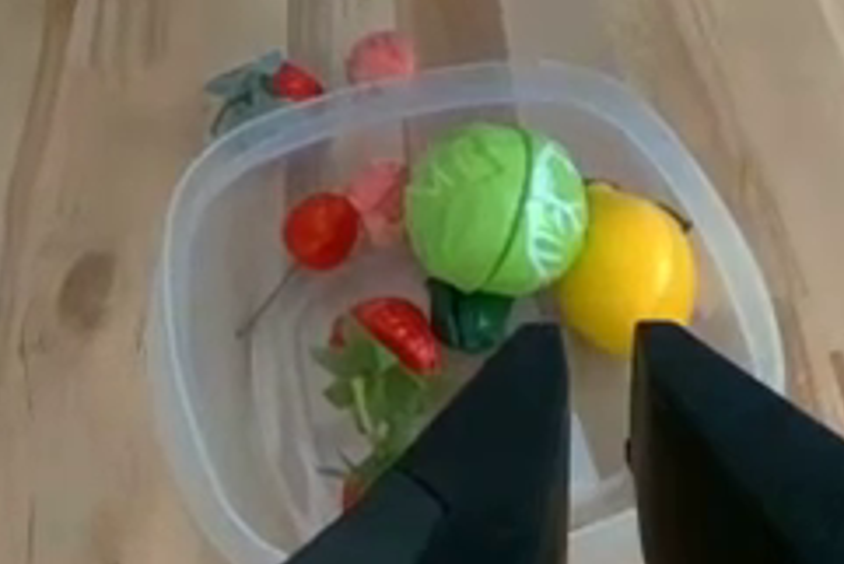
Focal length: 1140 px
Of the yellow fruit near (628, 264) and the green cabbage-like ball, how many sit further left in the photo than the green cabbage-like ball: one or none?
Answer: None.
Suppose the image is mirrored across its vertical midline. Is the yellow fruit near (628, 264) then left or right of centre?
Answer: Left.
